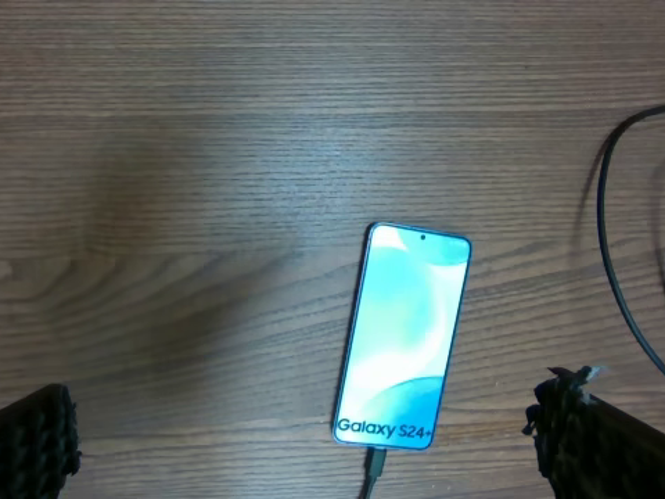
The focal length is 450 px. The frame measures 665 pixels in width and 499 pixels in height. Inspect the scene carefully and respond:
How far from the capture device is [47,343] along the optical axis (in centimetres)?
27.6

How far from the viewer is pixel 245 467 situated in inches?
12.36

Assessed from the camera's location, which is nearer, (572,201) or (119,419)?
(119,419)

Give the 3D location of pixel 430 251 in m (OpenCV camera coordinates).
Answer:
(0.066, 0.001, 0.317)

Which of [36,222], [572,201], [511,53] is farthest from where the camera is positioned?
[572,201]

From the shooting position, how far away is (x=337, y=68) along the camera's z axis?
0.300 m

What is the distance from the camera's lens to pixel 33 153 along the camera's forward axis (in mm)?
263

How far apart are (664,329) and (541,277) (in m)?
0.119

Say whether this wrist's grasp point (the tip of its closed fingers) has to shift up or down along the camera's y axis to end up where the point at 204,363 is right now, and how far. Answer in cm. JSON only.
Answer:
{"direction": "down", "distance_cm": 4.4}

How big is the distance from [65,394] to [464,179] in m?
0.294

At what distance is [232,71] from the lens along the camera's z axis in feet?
0.935

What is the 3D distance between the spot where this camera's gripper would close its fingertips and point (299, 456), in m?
0.255

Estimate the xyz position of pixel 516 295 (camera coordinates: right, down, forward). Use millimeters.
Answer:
(135, 34, 346)

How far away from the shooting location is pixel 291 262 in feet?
1.004

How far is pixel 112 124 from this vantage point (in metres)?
0.272

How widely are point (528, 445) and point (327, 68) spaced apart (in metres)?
0.320

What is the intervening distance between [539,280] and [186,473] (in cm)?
29.1

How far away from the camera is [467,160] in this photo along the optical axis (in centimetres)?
32.6

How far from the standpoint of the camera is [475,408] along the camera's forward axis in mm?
349

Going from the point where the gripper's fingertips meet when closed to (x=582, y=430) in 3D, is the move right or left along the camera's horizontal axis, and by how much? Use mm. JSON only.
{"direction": "right", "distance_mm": 54}

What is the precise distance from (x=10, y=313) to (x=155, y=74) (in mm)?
179

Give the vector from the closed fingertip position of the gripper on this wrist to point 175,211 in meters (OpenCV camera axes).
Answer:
(-0.093, -0.059, 0.191)

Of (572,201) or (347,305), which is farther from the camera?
(572,201)

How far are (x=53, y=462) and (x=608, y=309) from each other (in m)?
0.389

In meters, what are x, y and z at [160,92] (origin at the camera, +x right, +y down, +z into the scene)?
(-0.109, -0.100, 0.276)

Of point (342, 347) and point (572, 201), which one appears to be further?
point (572, 201)

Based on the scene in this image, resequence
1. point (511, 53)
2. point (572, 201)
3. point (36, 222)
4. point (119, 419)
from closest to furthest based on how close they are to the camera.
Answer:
1. point (36, 222)
2. point (119, 419)
3. point (511, 53)
4. point (572, 201)
